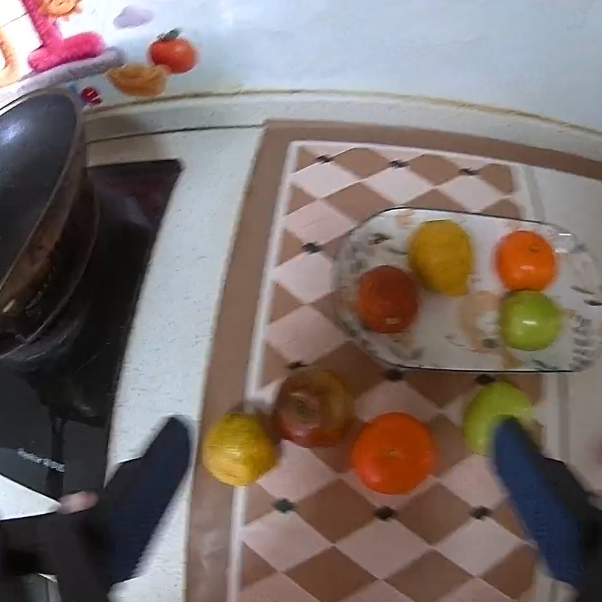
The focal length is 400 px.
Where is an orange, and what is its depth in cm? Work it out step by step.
Location: (393, 450)
Endpoints: (359, 477), (428, 430)
Span in pixels = √((428 - 359)² + (477 - 430)²) = 83 px
Actual span ≈ 6.1 cm
Depth = focal length × actual span / span in pixels = 400 × 6.1 / 83 = 29.4 cm
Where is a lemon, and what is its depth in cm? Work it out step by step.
Location: (440, 248)
Endpoints: (440, 220), (440, 292)
Span in pixels = 292 - 220 = 72 px
Actual span ≈ 6.1 cm
Depth = focal length × actual span / span in pixels = 400 × 6.1 / 72 = 33.9 cm
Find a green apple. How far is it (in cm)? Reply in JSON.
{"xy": [530, 318], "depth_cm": 30.0}
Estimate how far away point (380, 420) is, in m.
0.286
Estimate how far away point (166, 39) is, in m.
0.337
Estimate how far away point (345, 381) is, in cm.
33.6
